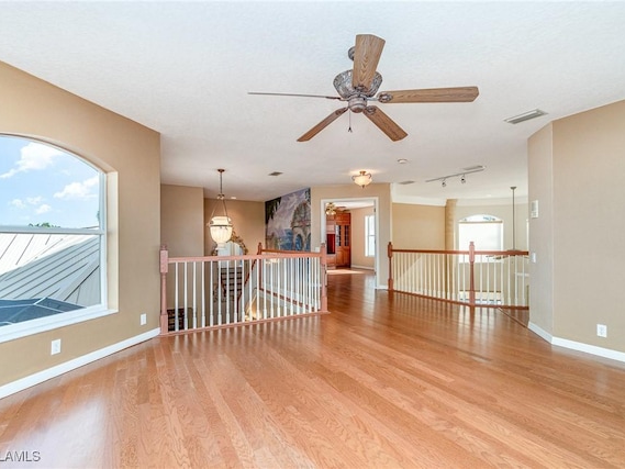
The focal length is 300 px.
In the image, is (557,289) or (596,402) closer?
(596,402)

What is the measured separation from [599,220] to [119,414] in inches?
184

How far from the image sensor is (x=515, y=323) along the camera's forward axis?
168 inches

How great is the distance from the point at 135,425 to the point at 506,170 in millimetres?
6787

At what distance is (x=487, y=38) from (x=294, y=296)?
4.83 metres

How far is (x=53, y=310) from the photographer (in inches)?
111

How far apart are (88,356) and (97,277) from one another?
31.0 inches

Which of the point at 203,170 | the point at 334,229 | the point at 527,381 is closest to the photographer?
the point at 527,381

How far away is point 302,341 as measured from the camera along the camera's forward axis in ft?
11.9

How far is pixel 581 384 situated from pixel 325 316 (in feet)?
10.1

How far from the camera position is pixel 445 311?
4976 millimetres

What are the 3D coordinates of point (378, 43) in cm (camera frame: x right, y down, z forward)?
(35, -102, 159)

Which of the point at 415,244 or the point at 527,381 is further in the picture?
the point at 415,244

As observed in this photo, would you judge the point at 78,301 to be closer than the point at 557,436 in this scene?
No

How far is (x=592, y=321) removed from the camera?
10.4 ft

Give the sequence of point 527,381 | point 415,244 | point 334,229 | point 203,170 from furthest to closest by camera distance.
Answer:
point 334,229 → point 415,244 → point 203,170 → point 527,381

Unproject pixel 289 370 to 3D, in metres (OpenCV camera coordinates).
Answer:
(-0.21, 1.26, 2.79)

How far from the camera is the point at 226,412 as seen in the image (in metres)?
2.12

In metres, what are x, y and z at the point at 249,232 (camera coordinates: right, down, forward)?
(-2.13, -0.08, 10.24)

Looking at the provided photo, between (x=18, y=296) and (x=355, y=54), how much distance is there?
3290 millimetres

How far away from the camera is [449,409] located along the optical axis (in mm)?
2134

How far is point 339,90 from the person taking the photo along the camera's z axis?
7.22 feet

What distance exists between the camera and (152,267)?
3.73 m
